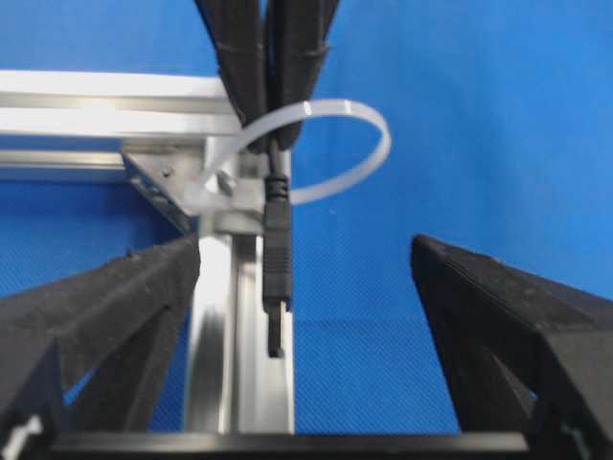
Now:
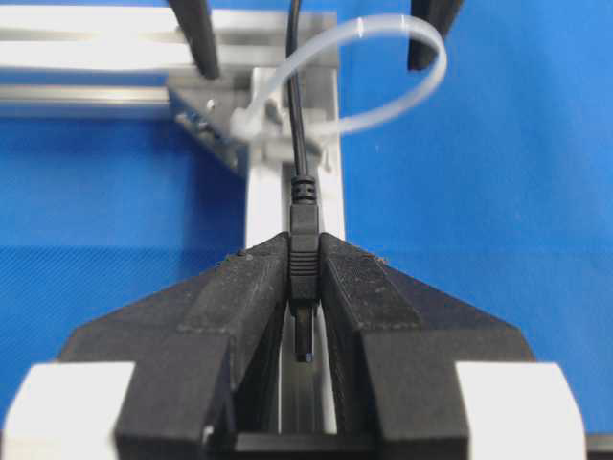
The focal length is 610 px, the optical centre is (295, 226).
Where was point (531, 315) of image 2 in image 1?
hidden
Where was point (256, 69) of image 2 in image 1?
[210, 139]
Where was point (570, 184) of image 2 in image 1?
[521, 254]
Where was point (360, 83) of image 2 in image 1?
[317, 150]
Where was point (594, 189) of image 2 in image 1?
[544, 259]
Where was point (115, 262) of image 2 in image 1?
hidden
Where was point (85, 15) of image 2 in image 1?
[43, 80]
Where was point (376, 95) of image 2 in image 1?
[333, 162]
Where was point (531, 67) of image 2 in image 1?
[484, 137]
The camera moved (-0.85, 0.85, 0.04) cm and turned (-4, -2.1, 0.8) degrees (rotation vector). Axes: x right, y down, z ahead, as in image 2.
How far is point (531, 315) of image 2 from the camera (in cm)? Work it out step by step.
Same point in image 1: hidden, so can't triangulate
Estimated depth ≈ 19.4 cm
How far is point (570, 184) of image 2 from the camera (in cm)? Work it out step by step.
Same point in image 1: (521, 254)
Lens distortion: small
Corrected for the turn = (521, 254) rotated by (4, 2.1, -0.8) degrees = (547, 208)
Disparity in y = 208 - 184 = 24 px
Pixels from centre = 208 - 226 = -18 px
Depth = (focal length * move down - pixels from centre * move ahead) / disparity = (610 * 0.85 - (-18) * 0.04) / 24 = (518.5 - (-0.72)) / 24 = 519.22 / 24 = 21.6 cm
